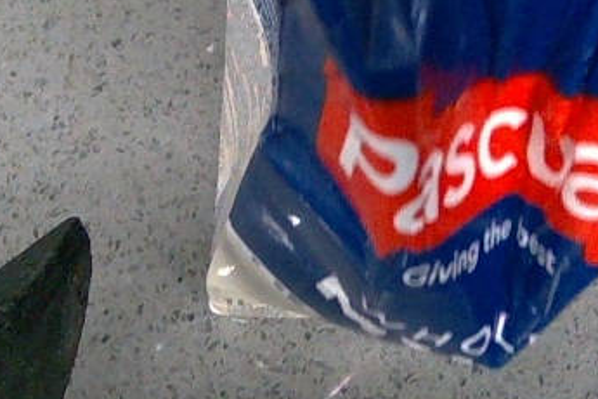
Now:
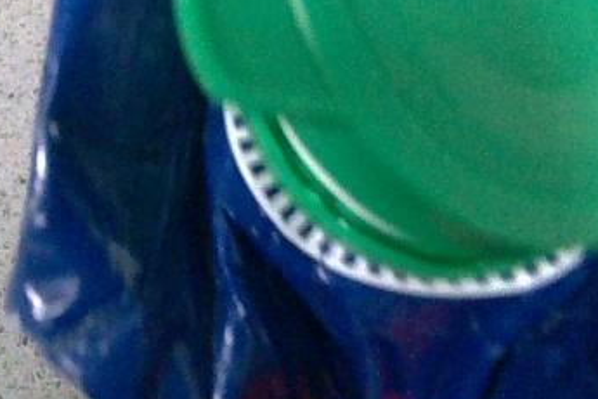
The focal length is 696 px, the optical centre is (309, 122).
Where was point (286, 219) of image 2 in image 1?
moved
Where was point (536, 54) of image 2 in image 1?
out of view
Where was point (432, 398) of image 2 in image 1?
moved
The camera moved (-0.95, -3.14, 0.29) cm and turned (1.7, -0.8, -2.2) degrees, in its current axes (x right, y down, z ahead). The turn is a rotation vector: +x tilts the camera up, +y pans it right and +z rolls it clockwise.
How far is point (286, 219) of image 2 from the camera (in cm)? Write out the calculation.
Match in image 1: it moved, so can't triangulate
Depth ≈ 4.6 cm
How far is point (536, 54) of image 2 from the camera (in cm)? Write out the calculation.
Match in image 1: out of view, so can't triangulate
Depth ≈ 6.2 cm
